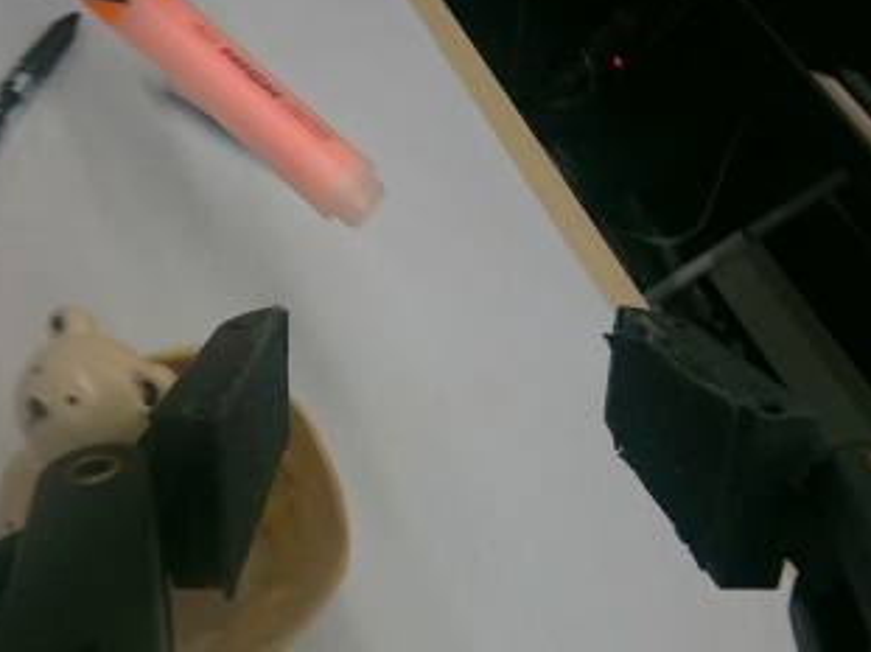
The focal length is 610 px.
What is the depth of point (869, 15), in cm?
120.7
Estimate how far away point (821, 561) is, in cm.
6.4
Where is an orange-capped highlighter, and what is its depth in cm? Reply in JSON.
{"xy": [208, 65], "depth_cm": 15.5}
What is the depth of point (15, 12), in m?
0.28
